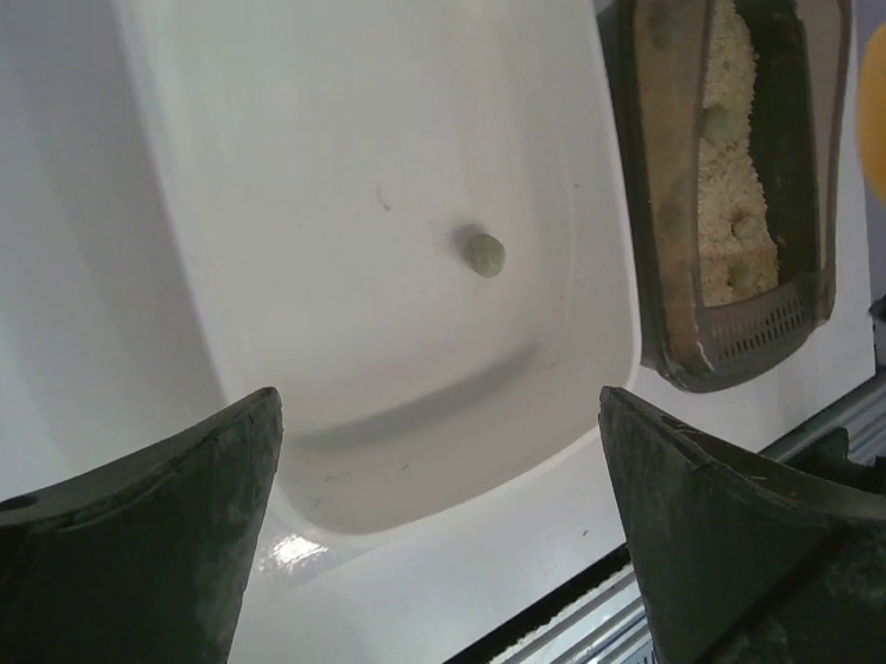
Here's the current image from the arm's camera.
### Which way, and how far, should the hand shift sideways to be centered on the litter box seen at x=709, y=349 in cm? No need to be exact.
21 right

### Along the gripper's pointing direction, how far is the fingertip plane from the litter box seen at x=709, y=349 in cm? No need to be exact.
18

